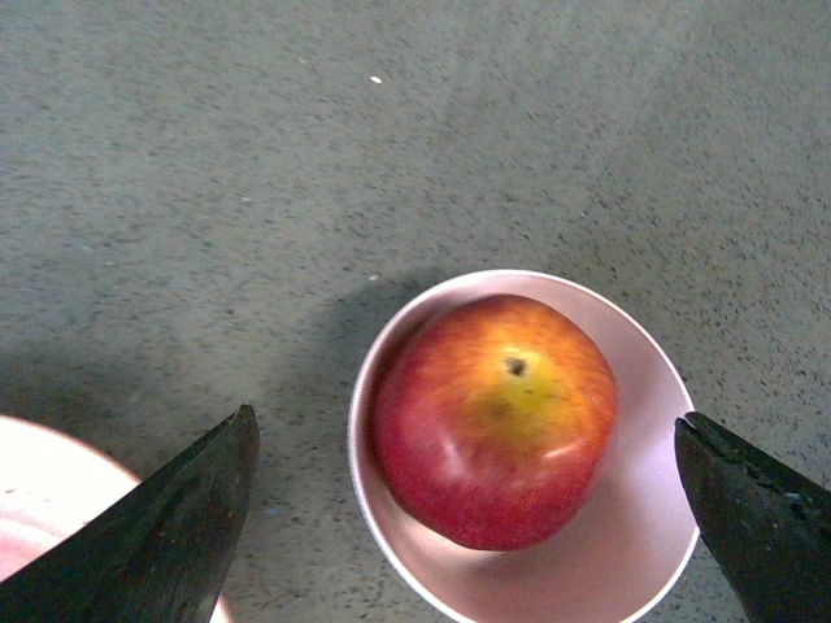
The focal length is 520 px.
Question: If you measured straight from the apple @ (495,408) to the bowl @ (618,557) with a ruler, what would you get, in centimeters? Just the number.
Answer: 6.8

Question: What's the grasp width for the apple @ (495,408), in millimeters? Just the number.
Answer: 69

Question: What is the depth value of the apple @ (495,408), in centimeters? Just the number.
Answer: 14.1

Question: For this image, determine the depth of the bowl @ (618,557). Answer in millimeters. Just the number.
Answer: 160

